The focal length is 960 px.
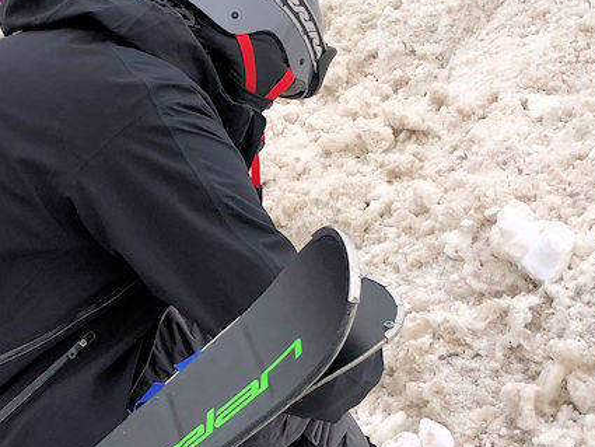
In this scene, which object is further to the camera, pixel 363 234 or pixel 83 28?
pixel 363 234

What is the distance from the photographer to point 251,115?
72.8 inches

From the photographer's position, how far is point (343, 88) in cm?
398

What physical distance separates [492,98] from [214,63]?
6.12 feet

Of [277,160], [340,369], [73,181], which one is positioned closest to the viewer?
[340,369]

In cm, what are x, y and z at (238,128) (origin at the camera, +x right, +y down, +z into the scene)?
(-11, -18, 182)

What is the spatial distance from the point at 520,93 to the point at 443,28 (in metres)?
0.72

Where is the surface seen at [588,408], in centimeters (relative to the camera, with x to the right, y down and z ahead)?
(68, 44, 243)

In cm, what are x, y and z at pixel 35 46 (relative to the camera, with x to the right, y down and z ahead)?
(-42, -29, 151)

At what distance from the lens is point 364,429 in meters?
2.69

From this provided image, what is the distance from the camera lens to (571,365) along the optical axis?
2490 millimetres

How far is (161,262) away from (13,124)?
1.03 ft

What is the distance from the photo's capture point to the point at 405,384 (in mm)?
2696

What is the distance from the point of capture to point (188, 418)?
40.9 inches

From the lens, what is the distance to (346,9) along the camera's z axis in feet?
14.3

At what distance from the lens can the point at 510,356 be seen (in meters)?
2.65

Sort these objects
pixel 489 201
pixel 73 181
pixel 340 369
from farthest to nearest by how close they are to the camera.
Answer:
pixel 489 201, pixel 73 181, pixel 340 369

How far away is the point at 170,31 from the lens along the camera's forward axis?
1607 mm

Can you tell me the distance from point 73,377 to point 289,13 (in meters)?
0.84

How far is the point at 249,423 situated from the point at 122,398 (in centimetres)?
59

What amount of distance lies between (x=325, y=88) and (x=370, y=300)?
303 cm

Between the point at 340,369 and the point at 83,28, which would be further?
the point at 83,28

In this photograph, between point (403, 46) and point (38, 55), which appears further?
point (403, 46)
